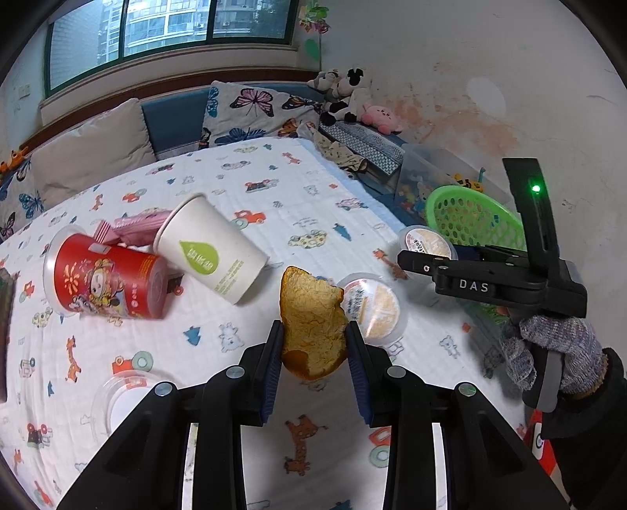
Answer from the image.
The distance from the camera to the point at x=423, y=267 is 18.8 cm.
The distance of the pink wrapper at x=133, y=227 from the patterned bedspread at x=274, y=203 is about 20.1 cm.
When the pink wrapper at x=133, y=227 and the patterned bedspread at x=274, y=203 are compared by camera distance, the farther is the patterned bedspread.
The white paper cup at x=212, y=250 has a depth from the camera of 16.9 cm.
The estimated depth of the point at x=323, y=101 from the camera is 114.7 cm.
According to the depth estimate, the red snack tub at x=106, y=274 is 13.9 cm from the camera.
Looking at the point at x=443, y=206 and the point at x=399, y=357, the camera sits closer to the point at x=399, y=357.
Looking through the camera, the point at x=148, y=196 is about 30.4 cm away.
